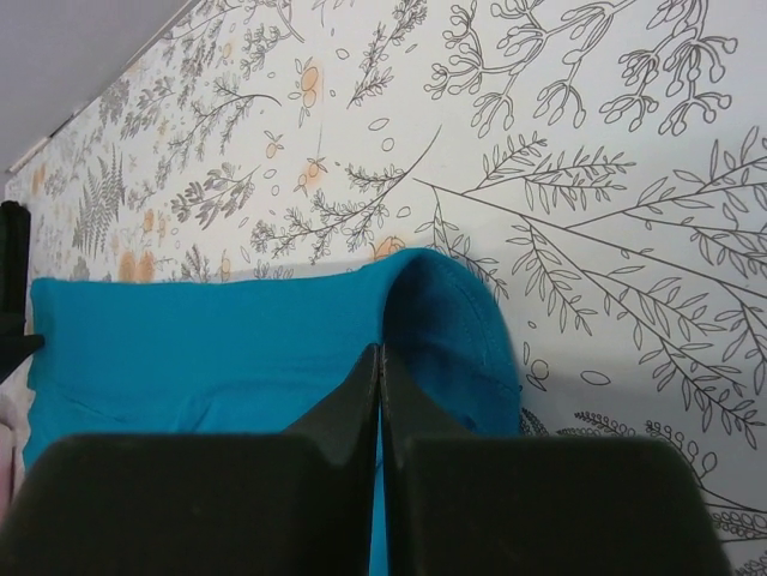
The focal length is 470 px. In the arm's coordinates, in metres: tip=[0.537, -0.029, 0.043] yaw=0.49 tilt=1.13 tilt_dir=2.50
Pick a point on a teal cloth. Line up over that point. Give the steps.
Teal cloth: pixel (174, 357)
Spot straight below the gripper: (427, 352)
Gap right in the picture ≈ -0.215 m
Gap up in the picture ≈ -0.009 m
Picture right, in the arm's axes = (cos(yaw), sin(yaw)) = (cos(0.49), sin(0.49)) = (0.882, 0.471)
Picture up, in the arm's axes = (-sin(yaw), cos(yaw)) = (-0.471, 0.882)
Move = gap right × picture right + gap up × picture up = -0.215 × (0.882, 0.471) + (-0.009) × (-0.471, 0.882) = (-0.185, -0.109) m
Target = tip + move = (0.537, -0.029) + (-0.185, -0.109) = (0.352, -0.138) m
Distance to move = √((-0.185)² + (-0.109)²) = 0.215 m
Lined up before moving (within 0.02 m)? 0.215 ≥ 0.02, so no
